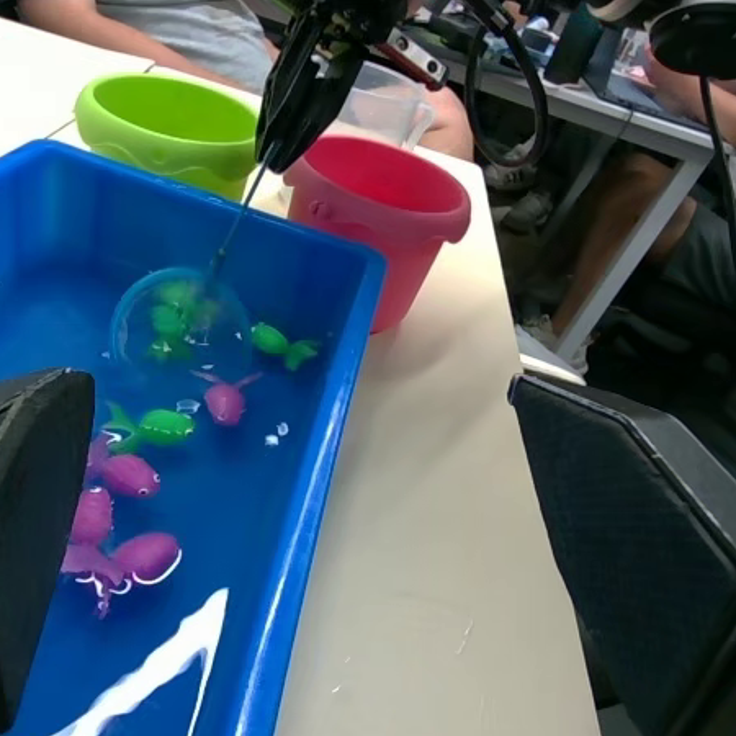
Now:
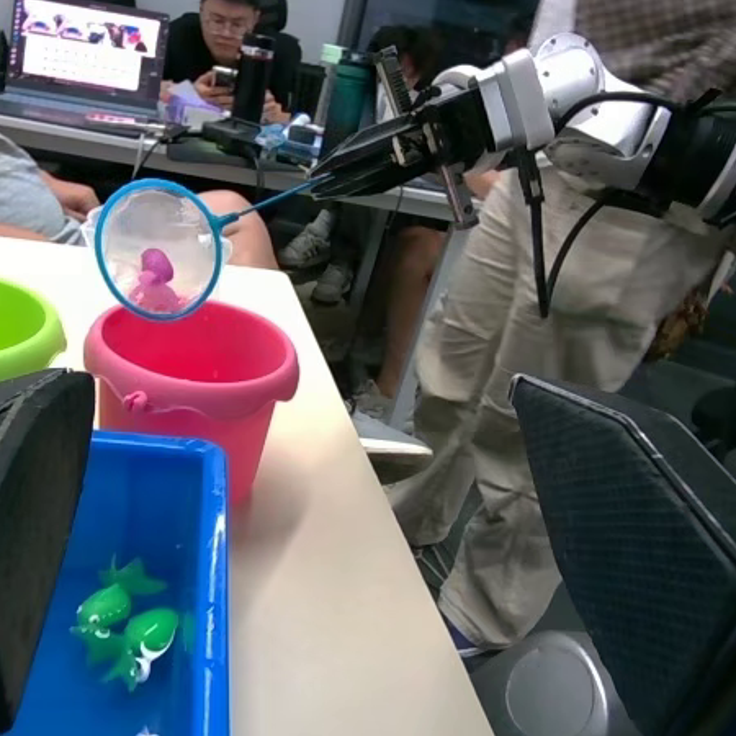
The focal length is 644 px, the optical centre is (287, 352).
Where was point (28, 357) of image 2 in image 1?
[242, 152]
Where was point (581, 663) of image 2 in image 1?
hidden
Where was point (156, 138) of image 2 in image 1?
hidden
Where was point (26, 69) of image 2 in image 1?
out of view
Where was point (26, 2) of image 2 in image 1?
out of view
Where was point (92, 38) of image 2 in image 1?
out of view
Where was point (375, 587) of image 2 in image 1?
[492, 428]
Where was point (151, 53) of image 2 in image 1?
out of view
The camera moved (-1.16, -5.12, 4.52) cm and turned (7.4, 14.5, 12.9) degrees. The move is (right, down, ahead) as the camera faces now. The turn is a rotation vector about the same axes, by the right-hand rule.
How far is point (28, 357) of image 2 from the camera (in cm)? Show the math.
In image 1: (242, 152)
Lens distortion: small
With the camera's turn undone = (242, 152) rotated by (-7.4, -14.5, -12.9) degrees = (40, 265)
Disparity in y = 265 − 357 = -92 px
Pixels from centre = 265 − 352 = -87 px
Depth = (focal length × move down − pixels from centre × move ahead) ÷ disparity = (644 × (-5.12) − (-87) × 4.52) ÷ (-92) = (-3297.28 − (-393.24)) ÷ (-92) = -2904.04 ÷ (-92) = 31.6 cm
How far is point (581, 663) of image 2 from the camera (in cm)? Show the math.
In image 1: hidden, so can't triangulate
Depth by eye ≈ 36.4 cm
